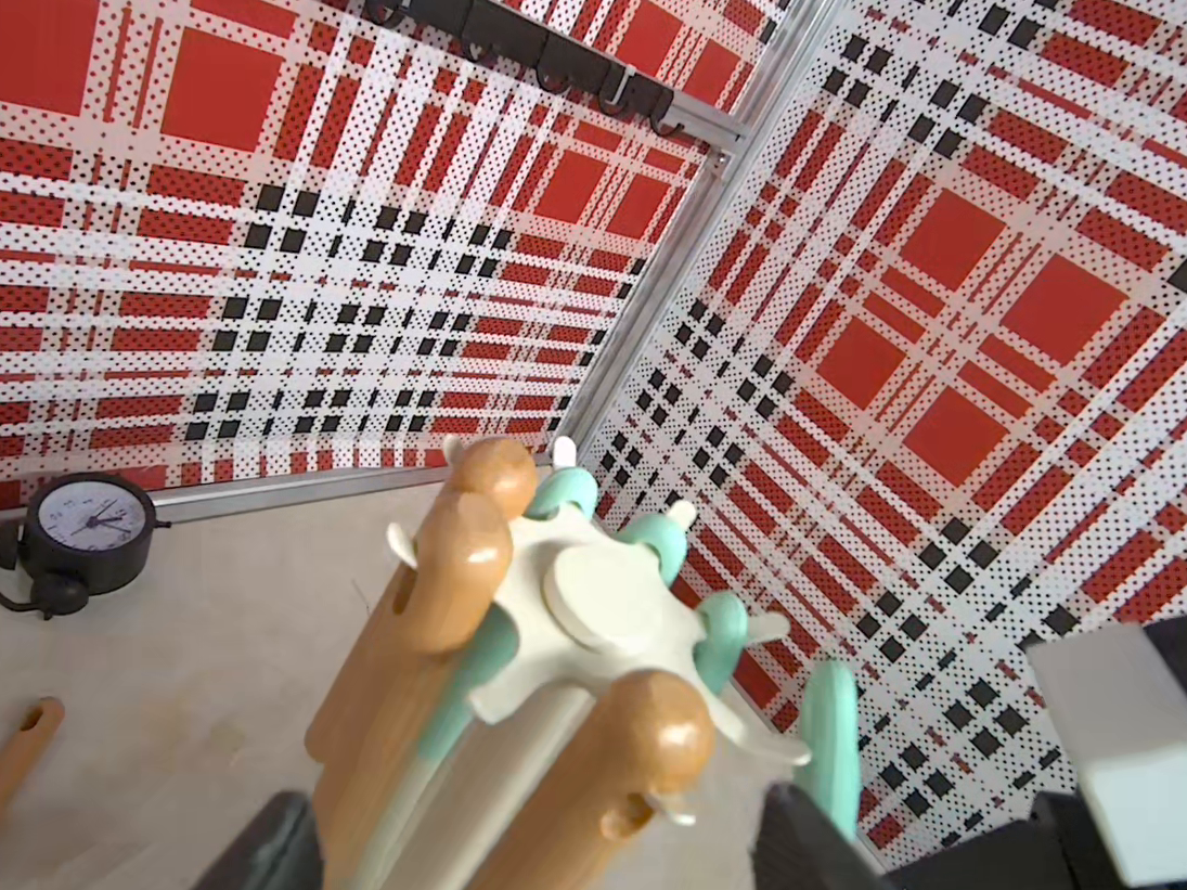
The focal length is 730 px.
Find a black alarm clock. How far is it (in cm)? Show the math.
Location: (78, 542)
Opposite edges: (29, 503), (110, 590)
Span in the image = √((110 - 29)² + (590 - 503)²) = 119 px
True span ≈ 8.4 cm
Depth = focal length × true span / span in the image = 730 × 8.4 / 119 = 51.5 cm
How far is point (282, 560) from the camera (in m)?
0.66
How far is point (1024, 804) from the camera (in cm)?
69.8
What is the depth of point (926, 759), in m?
0.75
